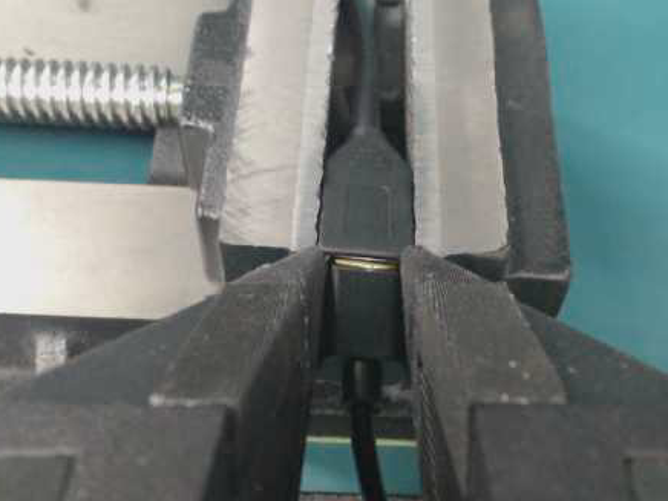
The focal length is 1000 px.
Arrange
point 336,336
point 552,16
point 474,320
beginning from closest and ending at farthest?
1. point 474,320
2. point 336,336
3. point 552,16

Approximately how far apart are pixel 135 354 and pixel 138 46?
0.16 metres

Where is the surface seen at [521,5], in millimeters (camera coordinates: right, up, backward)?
(43, 56, -228)

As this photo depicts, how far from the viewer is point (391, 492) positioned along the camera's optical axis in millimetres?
205

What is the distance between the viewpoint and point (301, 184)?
0.597ft

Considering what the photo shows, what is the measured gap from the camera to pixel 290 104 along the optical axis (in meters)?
0.19

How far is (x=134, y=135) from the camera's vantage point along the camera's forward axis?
258mm

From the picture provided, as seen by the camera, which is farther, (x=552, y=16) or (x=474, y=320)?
(x=552, y=16)

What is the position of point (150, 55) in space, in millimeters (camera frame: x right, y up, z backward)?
(-44, 47, -242)

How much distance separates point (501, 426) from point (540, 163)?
0.12m

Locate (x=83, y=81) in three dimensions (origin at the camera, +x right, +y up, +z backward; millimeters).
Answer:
(-53, 36, -214)

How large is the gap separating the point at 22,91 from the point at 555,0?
17.5 cm

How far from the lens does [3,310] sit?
7.69 inches

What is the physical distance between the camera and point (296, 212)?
0.18 metres

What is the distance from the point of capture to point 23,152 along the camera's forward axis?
0.831ft

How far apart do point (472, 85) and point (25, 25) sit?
0.378ft

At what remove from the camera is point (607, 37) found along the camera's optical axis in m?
0.30

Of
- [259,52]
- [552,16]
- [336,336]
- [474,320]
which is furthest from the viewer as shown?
[552,16]

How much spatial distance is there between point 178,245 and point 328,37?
53 millimetres

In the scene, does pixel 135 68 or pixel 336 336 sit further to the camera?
pixel 135 68

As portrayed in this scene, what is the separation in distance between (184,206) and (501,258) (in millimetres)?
73

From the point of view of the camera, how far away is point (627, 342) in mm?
231

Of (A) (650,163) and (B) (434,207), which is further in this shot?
(A) (650,163)
